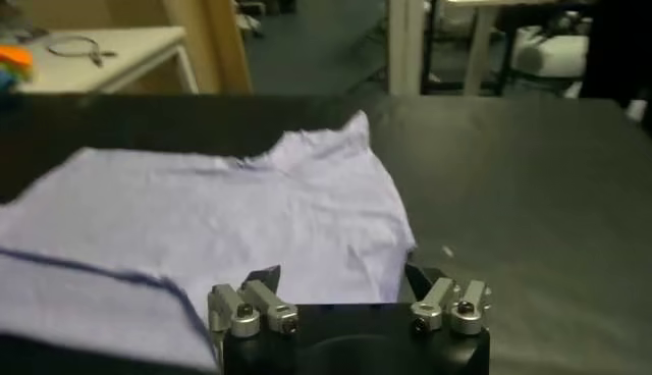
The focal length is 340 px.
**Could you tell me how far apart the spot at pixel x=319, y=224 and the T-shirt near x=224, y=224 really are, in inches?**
4.7 in

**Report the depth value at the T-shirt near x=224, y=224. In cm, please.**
41.6 cm

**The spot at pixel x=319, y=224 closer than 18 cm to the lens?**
no

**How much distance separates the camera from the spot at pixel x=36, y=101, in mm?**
789 mm

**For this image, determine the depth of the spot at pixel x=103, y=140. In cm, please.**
61.9 cm

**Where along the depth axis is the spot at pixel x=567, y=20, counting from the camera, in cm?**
170.8 cm

